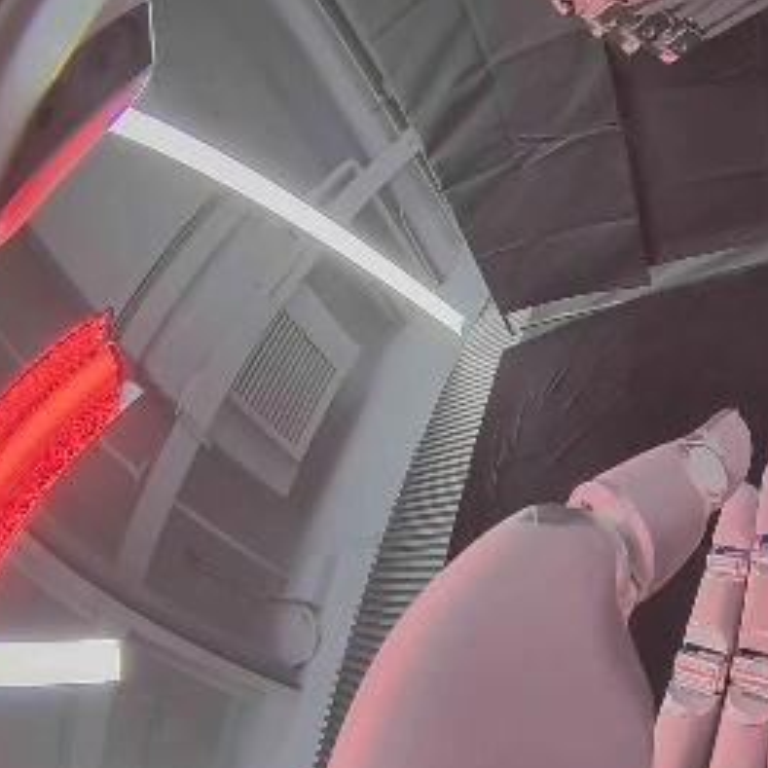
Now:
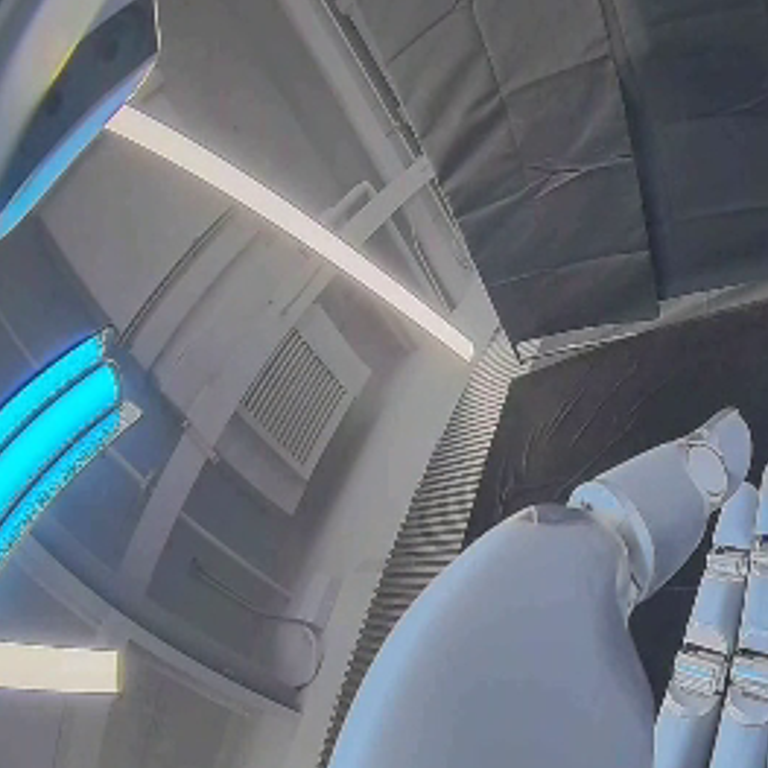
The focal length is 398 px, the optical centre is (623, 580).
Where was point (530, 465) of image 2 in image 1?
[522, 435]
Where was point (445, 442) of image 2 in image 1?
[437, 416]
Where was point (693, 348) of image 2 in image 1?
[683, 314]
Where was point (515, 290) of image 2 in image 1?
[504, 261]
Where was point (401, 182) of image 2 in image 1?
[387, 157]
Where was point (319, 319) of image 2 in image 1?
[308, 299]
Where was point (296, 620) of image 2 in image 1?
[293, 600]
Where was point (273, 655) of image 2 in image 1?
[271, 636]
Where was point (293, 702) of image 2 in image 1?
[293, 681]
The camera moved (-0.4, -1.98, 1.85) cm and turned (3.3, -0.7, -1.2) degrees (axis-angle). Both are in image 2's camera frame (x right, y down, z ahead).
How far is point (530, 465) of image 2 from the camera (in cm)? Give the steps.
Match in image 1: (522, 435)
Lens distortion: too large to triangulate
Depth ≈ 124.6 cm
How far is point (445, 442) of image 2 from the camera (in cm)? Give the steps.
Match in image 1: (437, 416)
Lens distortion: too large to triangulate
Depth ≈ 162.1 cm
